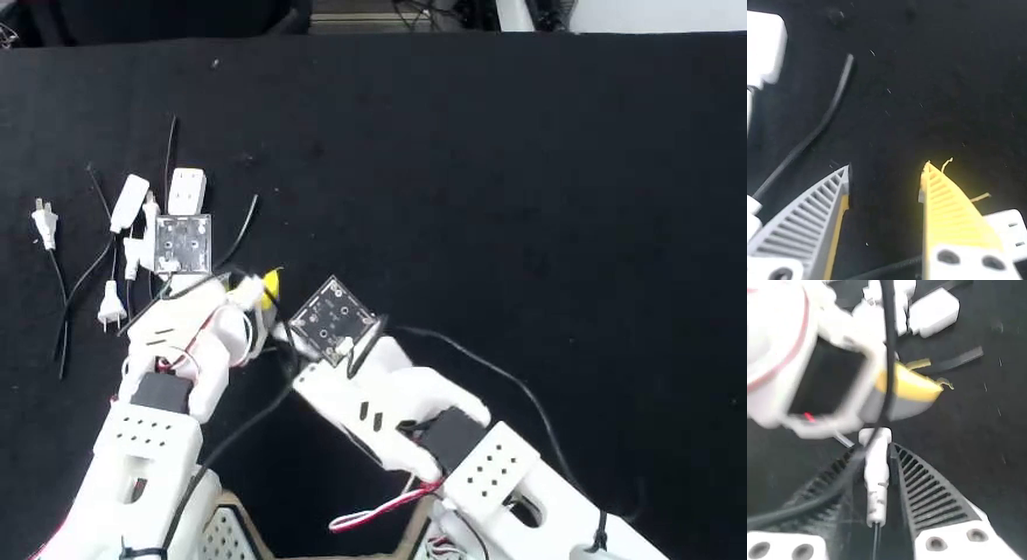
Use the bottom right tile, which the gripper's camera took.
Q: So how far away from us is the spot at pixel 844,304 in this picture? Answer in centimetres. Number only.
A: 28.2
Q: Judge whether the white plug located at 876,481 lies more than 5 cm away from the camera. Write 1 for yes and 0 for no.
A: 1
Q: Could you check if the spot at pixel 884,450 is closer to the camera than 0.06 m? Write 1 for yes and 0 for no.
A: 0
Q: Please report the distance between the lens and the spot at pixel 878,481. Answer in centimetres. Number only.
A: 11.7
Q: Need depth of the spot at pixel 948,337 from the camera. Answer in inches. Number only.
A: 10.6
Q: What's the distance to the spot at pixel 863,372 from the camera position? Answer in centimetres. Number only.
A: 9.9
